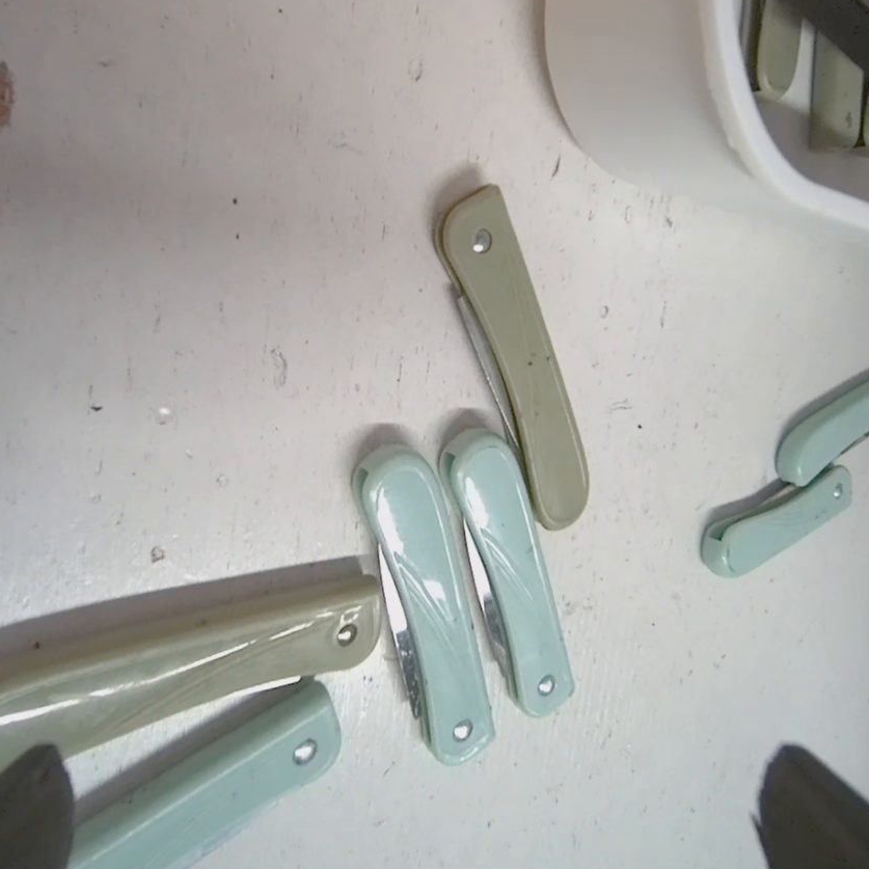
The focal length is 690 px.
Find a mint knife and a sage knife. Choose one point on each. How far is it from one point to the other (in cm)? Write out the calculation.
Mint knife: pixel (193, 792), depth ≈ 16.9 cm
Sage knife: pixel (148, 674), depth ≈ 15.6 cm
Gap across the image ≈ 3.3 cm
Depth gap = 16.9 - 15.6 = 1.3 cm
Total distance = sqrt(gap across the image^2 + depth gap^2) = sqrt(3.3^2 + 1.3^2) = 3.5 cm
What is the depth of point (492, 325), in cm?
19.8
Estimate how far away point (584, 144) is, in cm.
20.9
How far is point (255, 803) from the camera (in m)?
0.178
